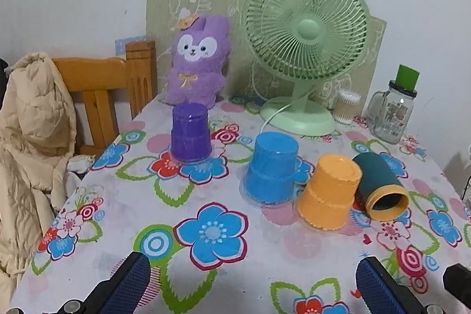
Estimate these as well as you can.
### To fix the centring error on the orange cup seen at (x=330, y=192), should the camera be rotated left or right?
right

### Which way, right or left in the camera view, would the blue cup seen at (x=272, y=168) need to slide to close the horizontal gap with the purple cup seen at (x=190, y=132)?
left

### Suppose someone rolled the orange cup seen at (x=330, y=192) directly at the purple cup seen at (x=190, y=132). Would it head toward the right or left of the photo?
left

